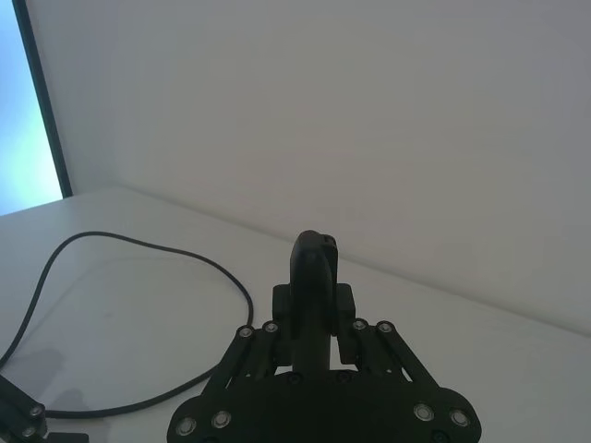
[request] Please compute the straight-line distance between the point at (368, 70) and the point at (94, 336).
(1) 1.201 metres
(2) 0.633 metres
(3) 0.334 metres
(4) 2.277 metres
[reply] (3) 0.334 metres
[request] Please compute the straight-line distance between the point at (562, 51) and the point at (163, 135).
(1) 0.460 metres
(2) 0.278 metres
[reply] (1) 0.460 metres
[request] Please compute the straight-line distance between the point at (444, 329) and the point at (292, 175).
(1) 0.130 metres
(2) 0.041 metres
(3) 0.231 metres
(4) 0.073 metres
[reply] (3) 0.231 metres
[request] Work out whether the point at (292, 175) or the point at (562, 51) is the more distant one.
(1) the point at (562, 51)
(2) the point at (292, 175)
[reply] (2) the point at (292, 175)
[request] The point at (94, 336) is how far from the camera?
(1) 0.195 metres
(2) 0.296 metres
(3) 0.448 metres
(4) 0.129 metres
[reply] (2) 0.296 metres
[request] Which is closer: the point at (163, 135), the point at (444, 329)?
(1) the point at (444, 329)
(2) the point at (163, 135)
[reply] (1) the point at (444, 329)
